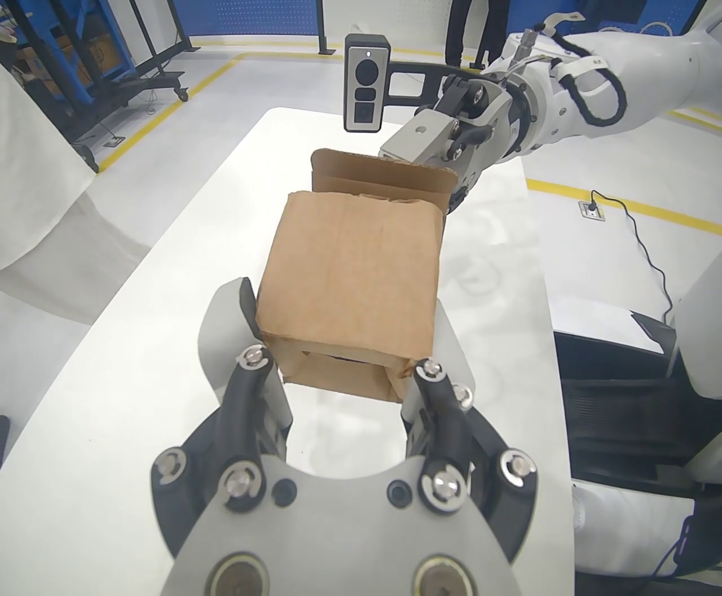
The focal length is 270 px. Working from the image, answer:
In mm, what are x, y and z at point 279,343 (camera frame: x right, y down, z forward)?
(-26, 16, 106)

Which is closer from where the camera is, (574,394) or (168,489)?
(168,489)

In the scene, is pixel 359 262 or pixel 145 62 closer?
pixel 359 262

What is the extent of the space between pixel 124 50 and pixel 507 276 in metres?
3.51

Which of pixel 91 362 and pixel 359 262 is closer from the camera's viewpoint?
pixel 359 262

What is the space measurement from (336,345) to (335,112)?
7.433ft

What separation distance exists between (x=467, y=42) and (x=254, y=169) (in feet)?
9.52

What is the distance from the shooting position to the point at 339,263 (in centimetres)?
11.3

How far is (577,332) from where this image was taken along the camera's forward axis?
24.14 inches

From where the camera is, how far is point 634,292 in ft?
3.59

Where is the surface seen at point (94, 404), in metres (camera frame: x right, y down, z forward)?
(-0.283, 0.114, 0.287)

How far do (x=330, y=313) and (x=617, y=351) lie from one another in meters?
0.81

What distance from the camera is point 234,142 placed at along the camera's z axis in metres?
1.70

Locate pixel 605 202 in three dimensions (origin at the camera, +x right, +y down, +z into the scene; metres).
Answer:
(1.421, -0.546, 1.381)

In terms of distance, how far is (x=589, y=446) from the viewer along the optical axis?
535 mm

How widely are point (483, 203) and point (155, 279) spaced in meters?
0.55

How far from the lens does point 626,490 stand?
43.5 centimetres

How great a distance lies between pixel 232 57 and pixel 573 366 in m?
3.70

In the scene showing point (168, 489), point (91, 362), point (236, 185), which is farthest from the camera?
point (236, 185)

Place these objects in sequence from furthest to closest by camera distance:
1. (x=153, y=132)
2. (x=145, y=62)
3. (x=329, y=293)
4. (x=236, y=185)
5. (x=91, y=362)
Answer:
(x=145, y=62)
(x=153, y=132)
(x=236, y=185)
(x=91, y=362)
(x=329, y=293)

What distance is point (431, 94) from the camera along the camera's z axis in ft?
0.72

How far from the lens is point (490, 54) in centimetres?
201.2

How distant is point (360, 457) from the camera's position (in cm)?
26.7
